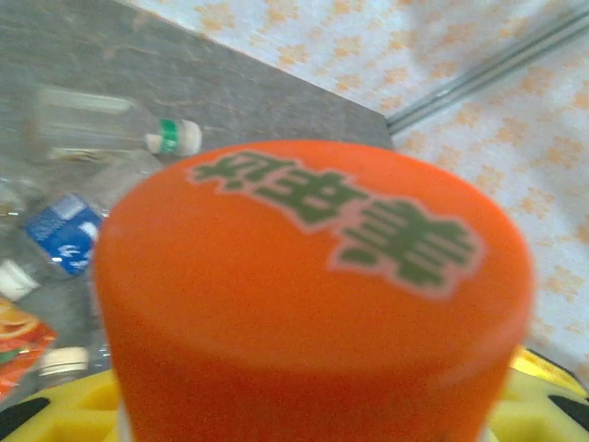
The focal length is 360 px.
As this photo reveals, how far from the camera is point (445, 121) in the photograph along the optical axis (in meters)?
0.773

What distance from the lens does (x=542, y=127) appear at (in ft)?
2.088

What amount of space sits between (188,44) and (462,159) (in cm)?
56.5

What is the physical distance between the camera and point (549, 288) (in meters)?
0.612

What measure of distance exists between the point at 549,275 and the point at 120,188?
2.216 ft

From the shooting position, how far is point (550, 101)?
62.9cm

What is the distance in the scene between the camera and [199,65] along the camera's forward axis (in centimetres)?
50.7

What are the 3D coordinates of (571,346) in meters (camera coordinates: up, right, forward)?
(-0.203, 0.459, 0.584)

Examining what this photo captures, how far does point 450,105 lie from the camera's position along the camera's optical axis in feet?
2.498

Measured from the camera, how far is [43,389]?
27.5 centimetres

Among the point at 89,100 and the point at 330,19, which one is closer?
the point at 89,100

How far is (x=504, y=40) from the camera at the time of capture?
64.3 centimetres

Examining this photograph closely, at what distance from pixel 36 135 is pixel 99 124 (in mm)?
53

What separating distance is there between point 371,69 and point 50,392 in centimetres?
70.3

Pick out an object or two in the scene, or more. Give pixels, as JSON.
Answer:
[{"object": "orange-capped bottle", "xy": [313, 295]}]

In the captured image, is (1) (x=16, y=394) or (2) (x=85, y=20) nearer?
(1) (x=16, y=394)

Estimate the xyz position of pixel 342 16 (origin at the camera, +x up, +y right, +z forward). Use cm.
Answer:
(30.8, 7.9, 53.8)

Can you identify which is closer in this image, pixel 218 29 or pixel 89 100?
pixel 89 100
